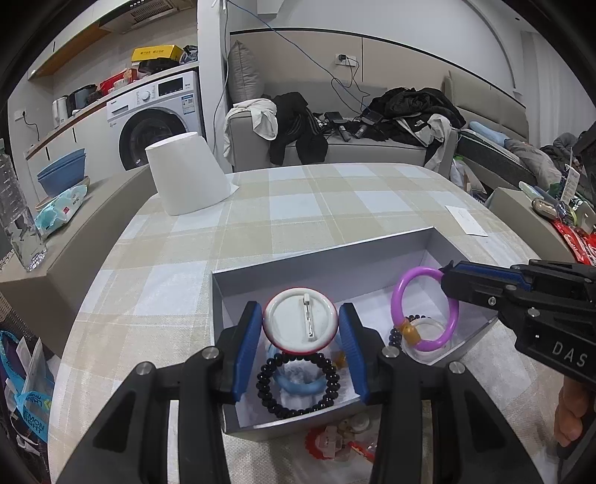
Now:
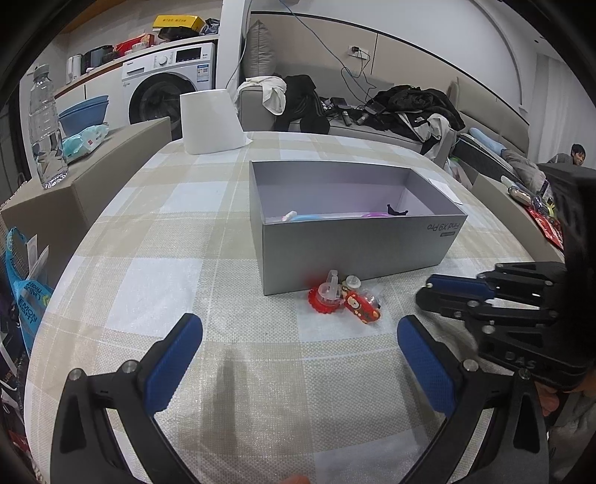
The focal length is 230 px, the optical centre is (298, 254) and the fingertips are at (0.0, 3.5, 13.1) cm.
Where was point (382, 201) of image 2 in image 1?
[400, 272]
